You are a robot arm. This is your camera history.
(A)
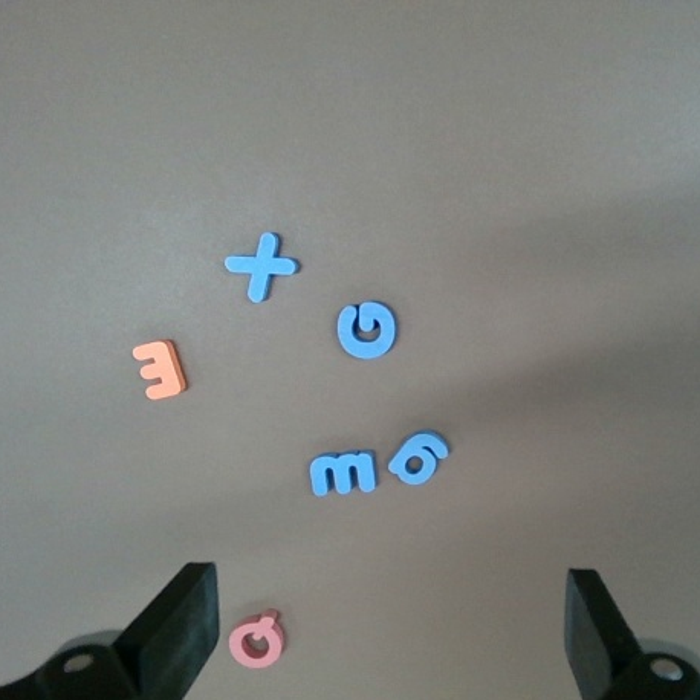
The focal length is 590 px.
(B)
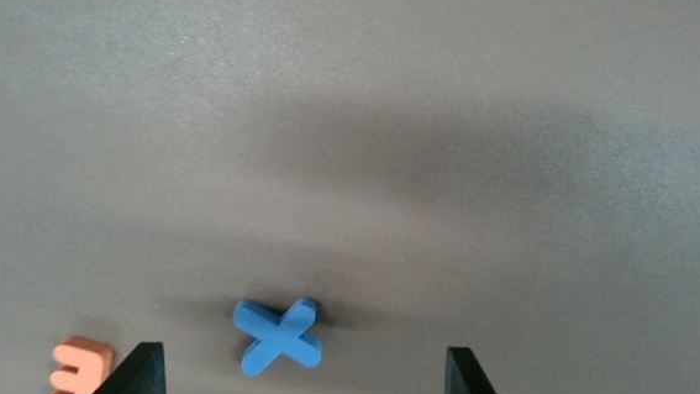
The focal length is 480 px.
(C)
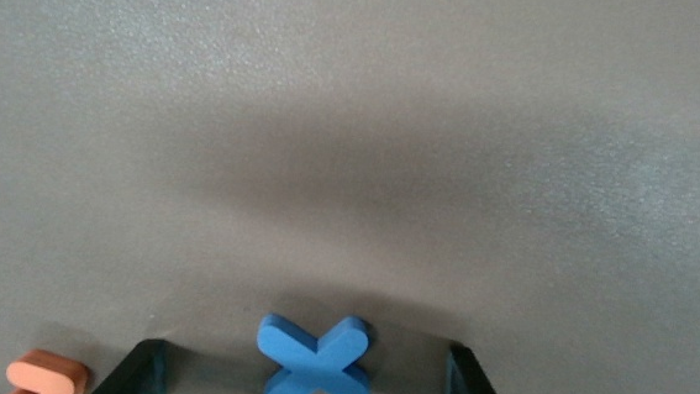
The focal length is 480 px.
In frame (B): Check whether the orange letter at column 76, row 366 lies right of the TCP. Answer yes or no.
No
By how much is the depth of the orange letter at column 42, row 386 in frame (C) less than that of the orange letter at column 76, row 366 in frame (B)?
0.051 m
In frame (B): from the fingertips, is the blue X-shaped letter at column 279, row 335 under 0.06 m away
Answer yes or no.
Yes
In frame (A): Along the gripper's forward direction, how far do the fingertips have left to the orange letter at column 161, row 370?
Roughly 0.173 m
